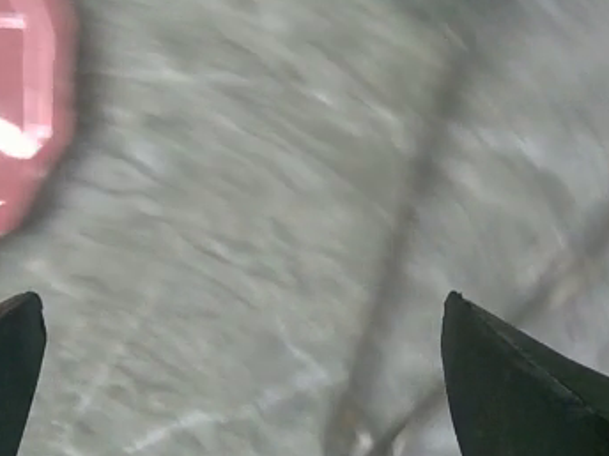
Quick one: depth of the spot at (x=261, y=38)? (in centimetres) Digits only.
32.0

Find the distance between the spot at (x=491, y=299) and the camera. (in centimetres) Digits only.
34.6

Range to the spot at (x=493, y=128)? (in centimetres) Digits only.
33.0

